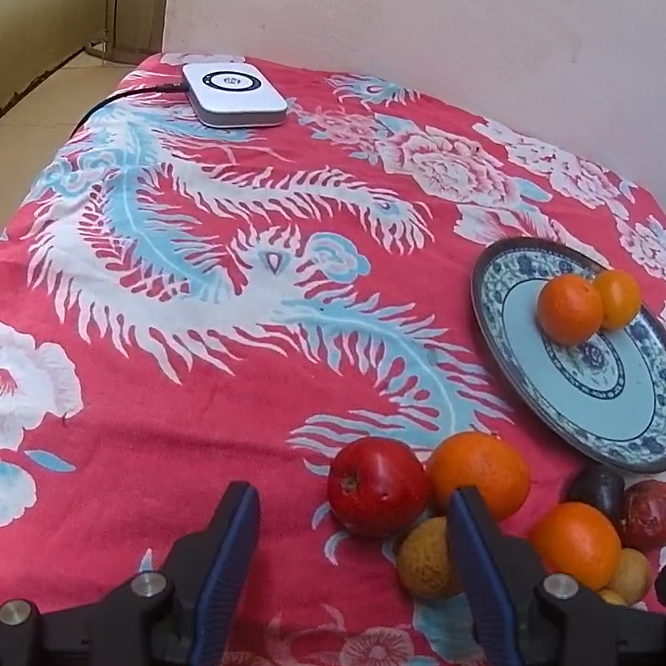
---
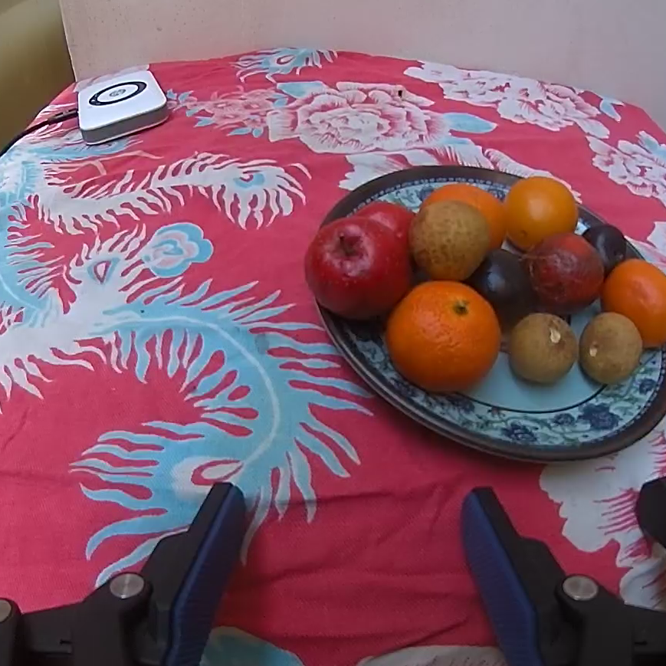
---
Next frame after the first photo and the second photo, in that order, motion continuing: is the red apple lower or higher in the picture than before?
higher
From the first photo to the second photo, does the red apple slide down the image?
no
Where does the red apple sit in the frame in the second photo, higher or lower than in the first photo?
higher
